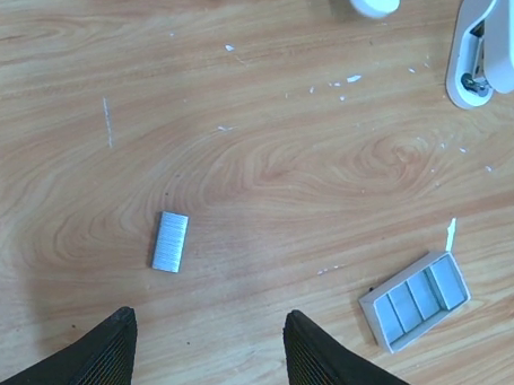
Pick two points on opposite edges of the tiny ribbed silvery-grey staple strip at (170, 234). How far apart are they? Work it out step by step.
Real size ≈ 2.6 cm
Edges: (164, 270), (175, 214)
Apparent size = √((175 − 164)² + (270 − 214)²) = 57 px
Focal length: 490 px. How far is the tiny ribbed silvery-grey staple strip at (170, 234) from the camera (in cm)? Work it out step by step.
Distance = focal length × real size ÷ apparent size = 490 × 2.6 ÷ 57 = 22.4 cm
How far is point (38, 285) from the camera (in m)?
0.209
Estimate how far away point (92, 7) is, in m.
0.217
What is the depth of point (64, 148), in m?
0.213
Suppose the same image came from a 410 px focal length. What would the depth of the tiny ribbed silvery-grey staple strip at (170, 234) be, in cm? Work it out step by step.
Distance = focal length × real size ÷ apparent size = 410 × 2.6 ÷ 57 = 18.7 cm
